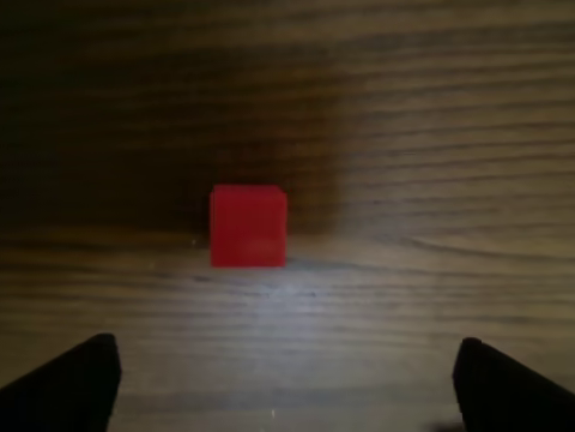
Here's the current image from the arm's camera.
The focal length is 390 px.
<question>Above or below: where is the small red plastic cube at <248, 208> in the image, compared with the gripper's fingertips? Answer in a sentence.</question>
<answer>The small red plastic cube at <248, 208> appears above the gripper's fingertips in the image.</answer>
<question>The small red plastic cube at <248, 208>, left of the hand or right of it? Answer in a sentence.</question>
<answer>With respect to the fingers, the small red plastic cube at <248, 208> is located on the left.</answer>
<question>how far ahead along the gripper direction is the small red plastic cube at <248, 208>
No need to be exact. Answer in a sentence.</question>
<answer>The approach depth from the fingertips to the small red plastic cube at <248, 208> is about 5 cm.</answer>
